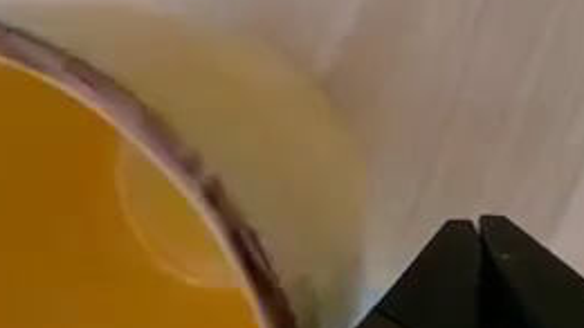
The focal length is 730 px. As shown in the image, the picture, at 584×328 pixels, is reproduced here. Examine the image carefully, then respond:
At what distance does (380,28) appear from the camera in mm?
308

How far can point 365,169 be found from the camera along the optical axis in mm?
324

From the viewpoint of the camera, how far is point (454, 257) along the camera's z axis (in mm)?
87

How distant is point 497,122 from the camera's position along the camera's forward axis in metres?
0.305

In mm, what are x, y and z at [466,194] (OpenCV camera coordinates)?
(77, 13, 315)

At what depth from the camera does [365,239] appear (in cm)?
32.9

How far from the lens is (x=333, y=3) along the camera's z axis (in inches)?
12.24

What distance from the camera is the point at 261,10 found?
1.047ft

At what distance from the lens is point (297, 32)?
317mm

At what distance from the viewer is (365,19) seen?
30.9 centimetres
